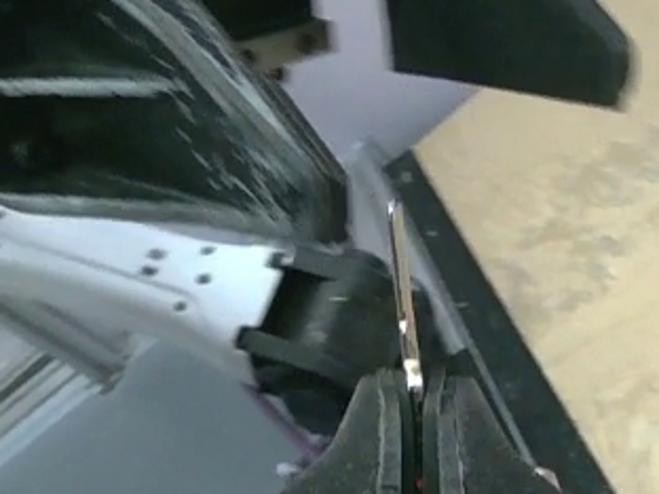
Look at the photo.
the spot at <231, 469> depth (from camera): 67.2 cm
depth at the spot at <292, 412>: 49.4 cm
the spot at <142, 281> distance to camera: 49.3 cm
the spot at <535, 43> depth: 20.4 cm
